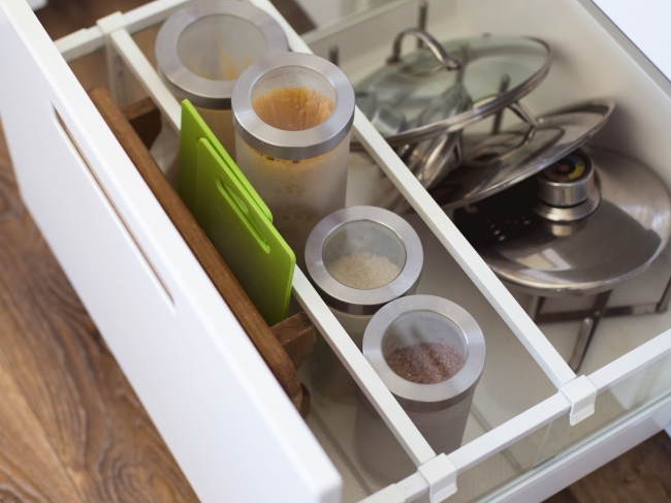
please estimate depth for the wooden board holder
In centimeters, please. 99.4 cm, roughly.
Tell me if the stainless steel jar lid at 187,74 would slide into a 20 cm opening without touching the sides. Yes
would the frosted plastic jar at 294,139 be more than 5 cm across Yes
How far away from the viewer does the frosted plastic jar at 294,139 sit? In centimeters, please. It's 102.3 cm away.
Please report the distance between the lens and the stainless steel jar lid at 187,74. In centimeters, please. I'd say 112.8 cm.
